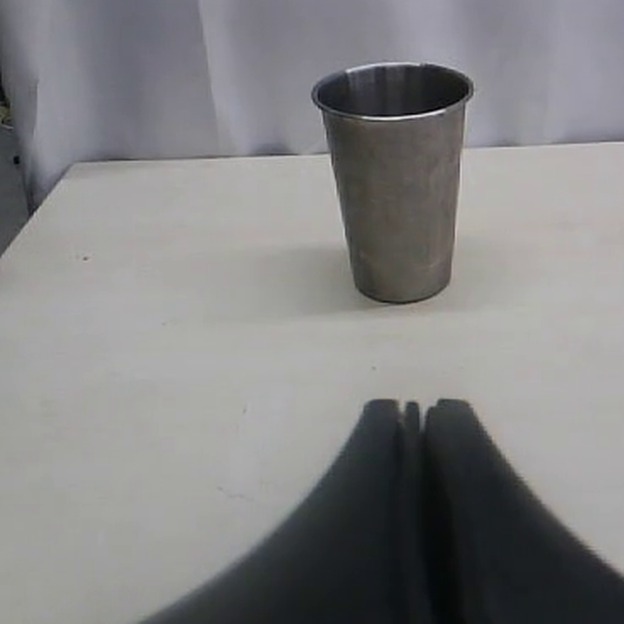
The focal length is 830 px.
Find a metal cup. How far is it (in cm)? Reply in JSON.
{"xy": [393, 181], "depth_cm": 45.0}
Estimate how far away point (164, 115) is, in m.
0.676
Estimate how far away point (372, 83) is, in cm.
50.0
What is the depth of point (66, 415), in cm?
42.6
